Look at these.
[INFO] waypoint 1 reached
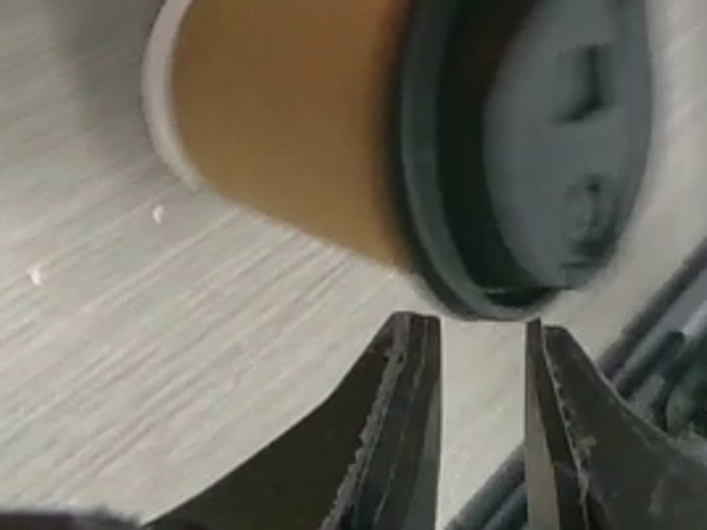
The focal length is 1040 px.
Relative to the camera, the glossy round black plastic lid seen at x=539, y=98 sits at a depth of nineteen centimetres.
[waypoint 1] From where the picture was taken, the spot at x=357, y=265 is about thirty-three centimetres away.
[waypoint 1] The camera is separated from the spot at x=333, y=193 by twenty-one centimetres.
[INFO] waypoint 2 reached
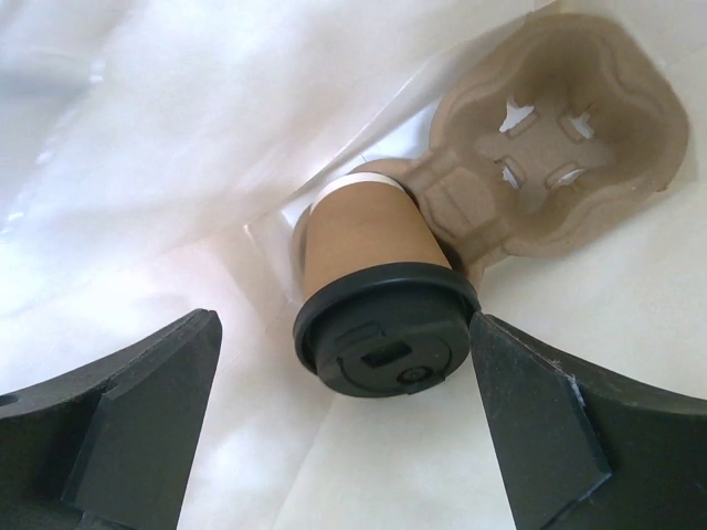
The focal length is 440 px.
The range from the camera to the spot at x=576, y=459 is eight centimetres.
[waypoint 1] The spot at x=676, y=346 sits fifty-two centimetres from the camera.
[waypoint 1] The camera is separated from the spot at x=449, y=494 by thirty-nine centimetres.
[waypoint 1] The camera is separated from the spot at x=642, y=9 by twenty-two centimetres.
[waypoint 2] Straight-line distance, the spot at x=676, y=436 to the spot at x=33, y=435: nine centimetres.
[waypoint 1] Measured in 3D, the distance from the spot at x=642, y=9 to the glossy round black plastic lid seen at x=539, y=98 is five centimetres.
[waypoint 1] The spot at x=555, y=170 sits twenty centimetres from the camera.
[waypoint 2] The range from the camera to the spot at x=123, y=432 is nine centimetres.
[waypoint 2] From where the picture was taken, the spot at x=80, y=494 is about seven centimetres away.
